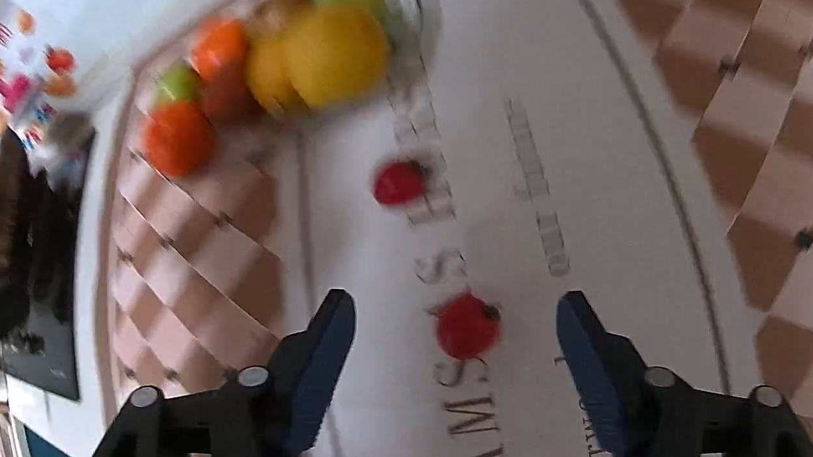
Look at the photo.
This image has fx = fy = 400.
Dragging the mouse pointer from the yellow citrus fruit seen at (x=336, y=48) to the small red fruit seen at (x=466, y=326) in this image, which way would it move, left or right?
Right.
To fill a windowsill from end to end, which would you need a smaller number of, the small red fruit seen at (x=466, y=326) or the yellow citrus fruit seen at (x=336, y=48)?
The yellow citrus fruit.
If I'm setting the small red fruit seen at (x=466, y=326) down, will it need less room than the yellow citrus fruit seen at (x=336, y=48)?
Yes.
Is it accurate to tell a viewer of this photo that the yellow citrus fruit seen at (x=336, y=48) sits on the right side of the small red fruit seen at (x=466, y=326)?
No.
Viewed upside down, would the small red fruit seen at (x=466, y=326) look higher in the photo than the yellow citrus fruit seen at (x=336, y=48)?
Yes.
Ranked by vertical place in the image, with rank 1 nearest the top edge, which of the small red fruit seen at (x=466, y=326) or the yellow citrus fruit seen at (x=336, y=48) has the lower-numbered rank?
The yellow citrus fruit.
